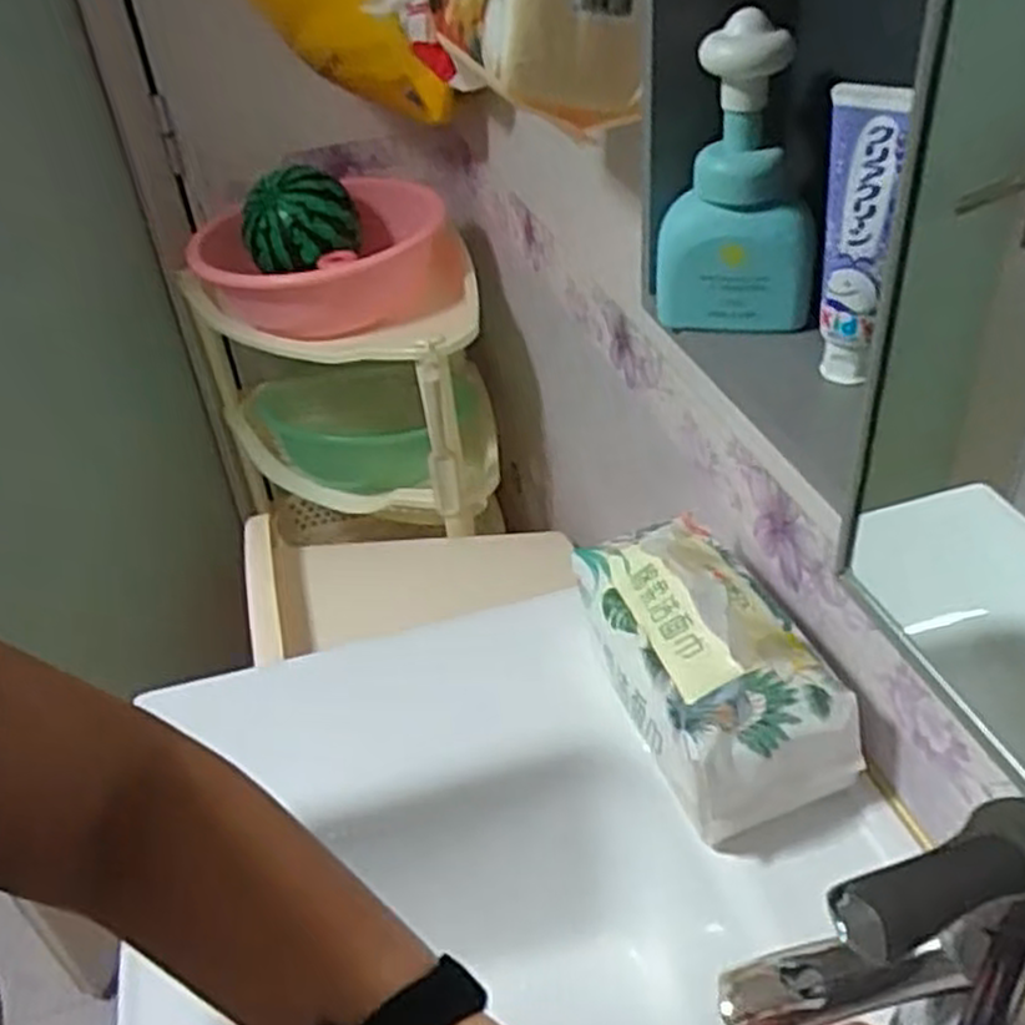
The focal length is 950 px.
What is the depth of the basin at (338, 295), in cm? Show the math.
Edge pixels: (208, 294), (454, 225)
True span ≈ 32.6 cm
Span in pixels = √((454 - 208)² + (294 - 225)²) = 255 px
Distance = focal length × true span / span in pixels = 950 × 32.6 / 255 = 121.5 cm
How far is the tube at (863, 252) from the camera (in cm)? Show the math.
Edge pixels: (871, 84), (854, 386)
True span ≈ 13.8 cm
Span in pixels = √((871 - 854)² + (386 - 84)²) = 302 px
Distance = focal length × true span / span in pixels = 950 × 13.8 / 302 = 43.4 cm
